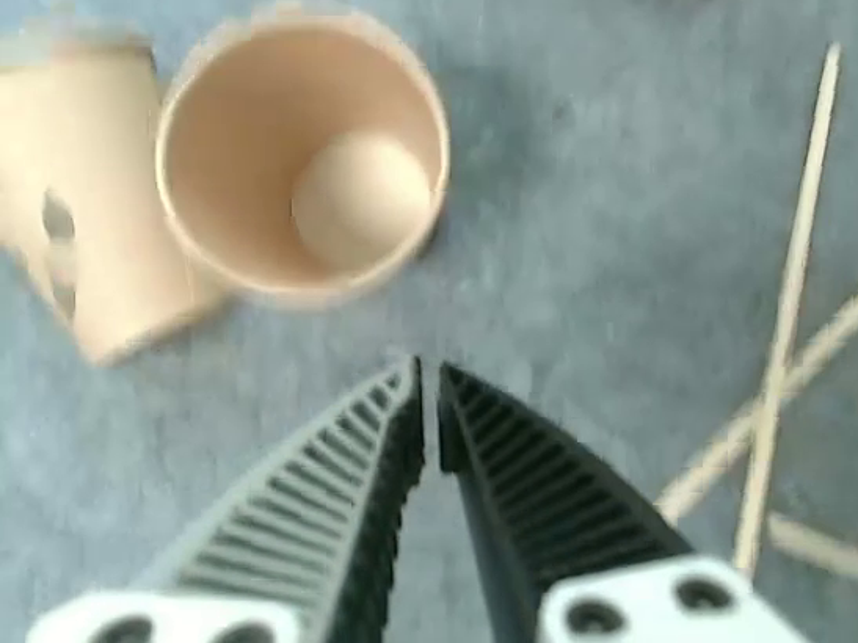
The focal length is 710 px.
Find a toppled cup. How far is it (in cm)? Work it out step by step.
Location: (79, 220)
Edge pixels: (44, 50), (140, 345)
Apparent size = √((140 - 44)² + (345 - 50)²) = 310 px
True size ≈ 8.9 cm
Depth = focal length × true size / apparent size = 710 × 8.9 / 310 = 20.4 cm
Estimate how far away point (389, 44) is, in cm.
19.8
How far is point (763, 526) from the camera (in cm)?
25.6
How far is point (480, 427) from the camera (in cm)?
10.9
